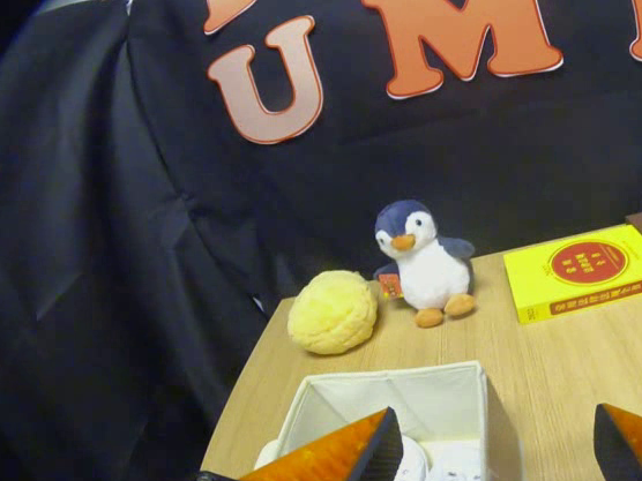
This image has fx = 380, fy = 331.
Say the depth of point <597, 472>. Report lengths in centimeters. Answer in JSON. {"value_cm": 23.0}
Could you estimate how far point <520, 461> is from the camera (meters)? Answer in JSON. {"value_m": 0.293}
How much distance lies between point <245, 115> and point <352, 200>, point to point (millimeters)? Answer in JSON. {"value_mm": 368}
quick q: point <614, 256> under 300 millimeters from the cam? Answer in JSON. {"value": false}
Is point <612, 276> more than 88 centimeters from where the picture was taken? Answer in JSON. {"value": false}
